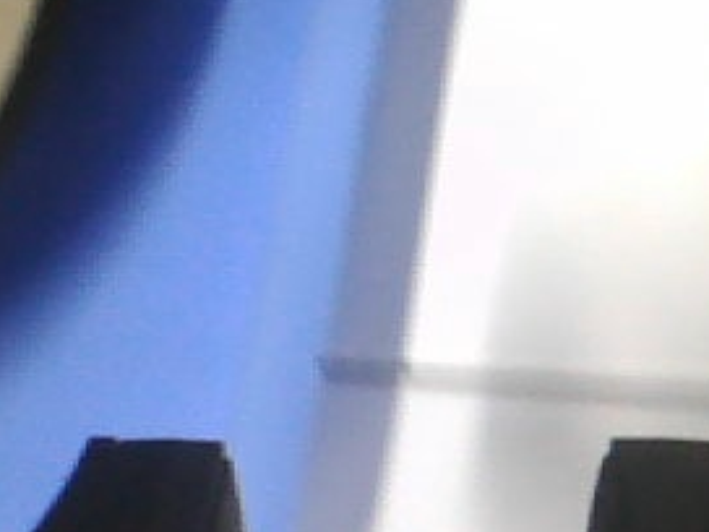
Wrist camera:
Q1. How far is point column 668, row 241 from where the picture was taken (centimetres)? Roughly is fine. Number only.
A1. 22

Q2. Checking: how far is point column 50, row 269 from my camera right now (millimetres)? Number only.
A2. 253

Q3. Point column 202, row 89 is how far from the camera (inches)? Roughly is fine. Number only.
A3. 10

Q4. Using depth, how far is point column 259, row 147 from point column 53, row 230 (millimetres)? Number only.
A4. 45

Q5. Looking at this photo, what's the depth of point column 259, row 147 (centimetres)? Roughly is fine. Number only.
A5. 24

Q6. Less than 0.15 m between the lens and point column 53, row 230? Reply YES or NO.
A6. NO

